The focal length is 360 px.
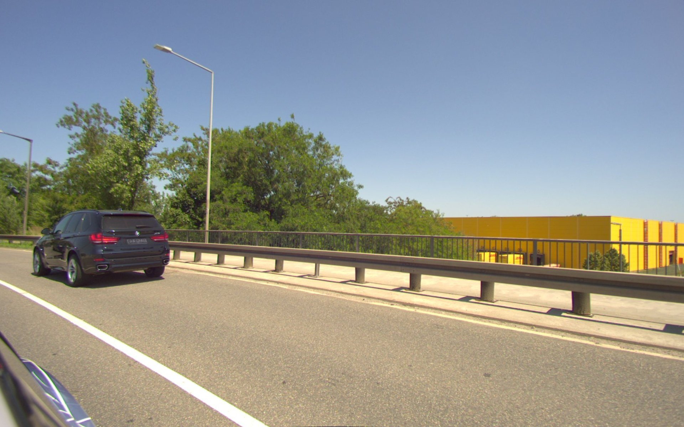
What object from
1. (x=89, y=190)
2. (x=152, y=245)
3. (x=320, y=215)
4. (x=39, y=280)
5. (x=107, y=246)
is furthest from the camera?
(x=89, y=190)

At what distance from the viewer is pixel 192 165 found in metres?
26.0

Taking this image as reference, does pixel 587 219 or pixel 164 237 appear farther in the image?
pixel 587 219

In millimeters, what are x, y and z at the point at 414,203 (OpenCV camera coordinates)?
(8413, -932, 38684)

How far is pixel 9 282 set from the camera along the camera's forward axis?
9.02 meters

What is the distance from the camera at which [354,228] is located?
21.2 m

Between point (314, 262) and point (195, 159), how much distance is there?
21.7 metres

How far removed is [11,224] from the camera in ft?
122

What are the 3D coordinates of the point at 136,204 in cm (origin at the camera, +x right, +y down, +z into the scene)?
(-1239, -49, 2200)

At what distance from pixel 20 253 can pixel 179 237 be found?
55.8ft

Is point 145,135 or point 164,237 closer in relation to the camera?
point 164,237

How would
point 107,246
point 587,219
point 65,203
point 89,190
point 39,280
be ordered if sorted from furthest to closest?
point 587,219 → point 65,203 → point 89,190 → point 39,280 → point 107,246

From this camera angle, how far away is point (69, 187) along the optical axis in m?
23.9

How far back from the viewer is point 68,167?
24285 mm

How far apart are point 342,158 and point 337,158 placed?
146 centimetres

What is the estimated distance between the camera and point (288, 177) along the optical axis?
20149 millimetres

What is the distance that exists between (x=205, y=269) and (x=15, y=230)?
40258 millimetres

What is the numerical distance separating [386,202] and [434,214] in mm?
5210

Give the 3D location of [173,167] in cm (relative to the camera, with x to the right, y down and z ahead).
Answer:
(-1062, -288, 2315)

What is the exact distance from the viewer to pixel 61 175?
22.8 metres

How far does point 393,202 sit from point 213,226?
2643 cm

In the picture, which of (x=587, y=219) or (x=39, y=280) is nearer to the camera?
(x=39, y=280)

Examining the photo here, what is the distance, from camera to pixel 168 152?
27.7 metres
